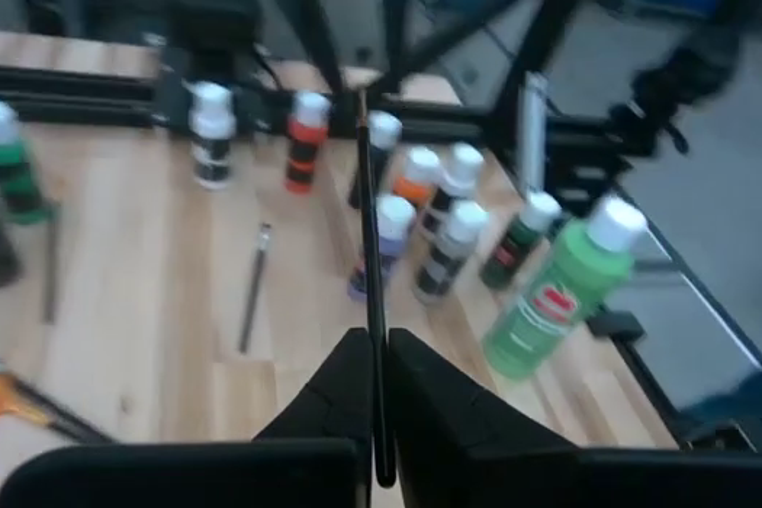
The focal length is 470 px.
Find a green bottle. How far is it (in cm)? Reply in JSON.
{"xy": [591, 260], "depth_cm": 29.8}
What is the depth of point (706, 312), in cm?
179.6
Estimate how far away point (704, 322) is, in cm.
175.6
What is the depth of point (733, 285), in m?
1.947
